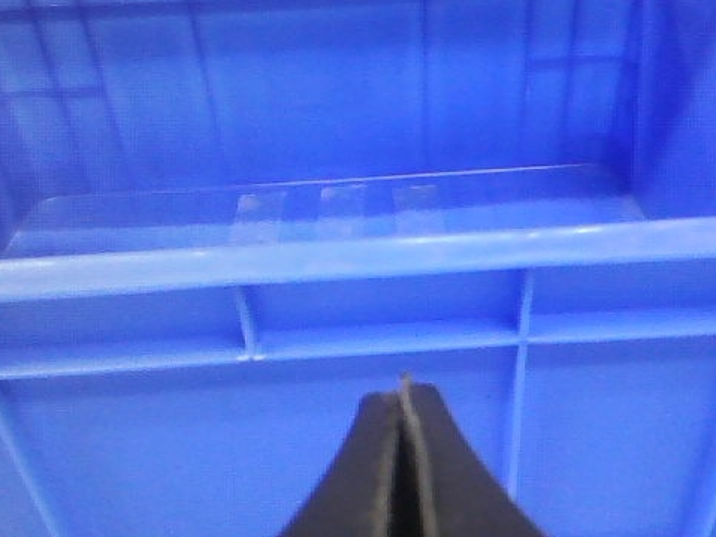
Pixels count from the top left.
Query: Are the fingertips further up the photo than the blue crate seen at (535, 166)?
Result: No.
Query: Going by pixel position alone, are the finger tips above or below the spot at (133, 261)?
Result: In the photo, the finger tips are below the spot at (133, 261).
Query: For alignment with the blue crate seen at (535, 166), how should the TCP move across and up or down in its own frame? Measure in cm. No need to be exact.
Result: It's 9 cm to the right and 5 cm down in the gripper's frame.
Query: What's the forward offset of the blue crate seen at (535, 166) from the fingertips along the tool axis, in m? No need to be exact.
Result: 0.36 m.
